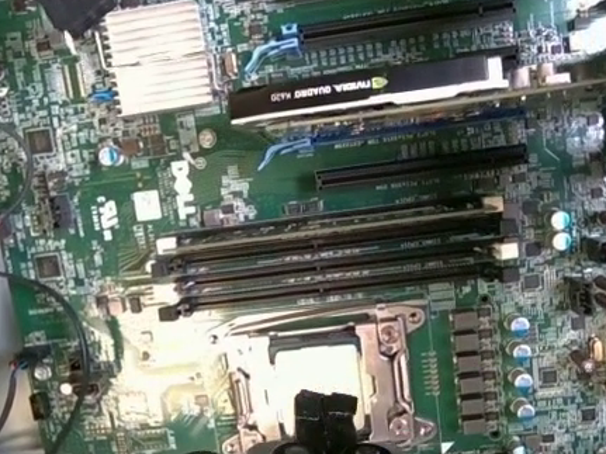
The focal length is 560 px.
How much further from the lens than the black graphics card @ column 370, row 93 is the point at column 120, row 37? It's 60 millimetres deeper.
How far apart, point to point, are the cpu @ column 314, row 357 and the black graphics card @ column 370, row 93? Approximately 130 millimetres.
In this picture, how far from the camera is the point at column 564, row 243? Approximately 245 millimetres.
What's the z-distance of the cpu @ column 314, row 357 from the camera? Estimated at 255 millimetres.
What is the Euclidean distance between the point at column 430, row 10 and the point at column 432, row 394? Around 172 millimetres, point to point.
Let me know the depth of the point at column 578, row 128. The camera is 247 millimetres from the point at column 578, row 128.
